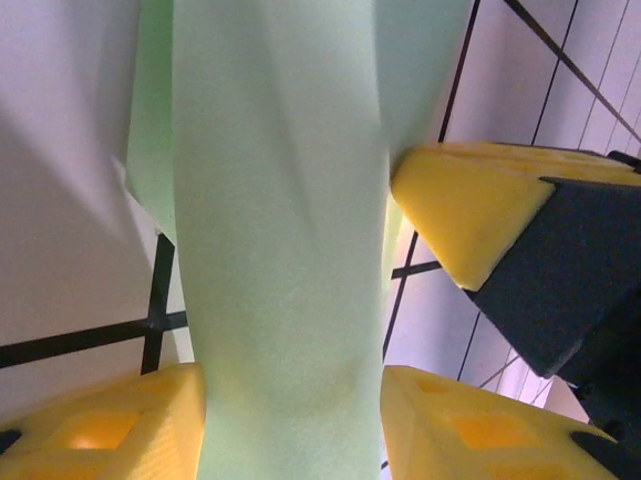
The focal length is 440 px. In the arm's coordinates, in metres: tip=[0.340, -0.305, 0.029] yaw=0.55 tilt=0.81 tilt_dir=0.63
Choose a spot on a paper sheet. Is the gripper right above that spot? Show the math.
Paper sheet: at (277, 235)
Going straight down, the gripper lands at: (264, 366)
Gap right in the picture ≈ 0.007 m
Gap up in the picture ≈ 0.029 m
Picture right, in the arm's axes = (cos(yaw), sin(yaw)) = (cos(0.55), sin(0.55)) = (0.853, 0.523)
Picture up, in the arm's axes = (-sin(yaw), cos(yaw)) = (-0.523, 0.853)
Move = gap right × picture right + gap up × picture up = 0.007 × (0.853, 0.523) + 0.029 × (-0.523, 0.853) = (-0.009, 0.028) m
New position = tip + move = (0.340, -0.305) + (-0.009, 0.028) = (0.331, -0.277) m
Length of the move = √((-0.009)² + 0.028²) = 0.029 m
Lined up (within 0.02 m)? 0.029 ≥ 0.02, so no
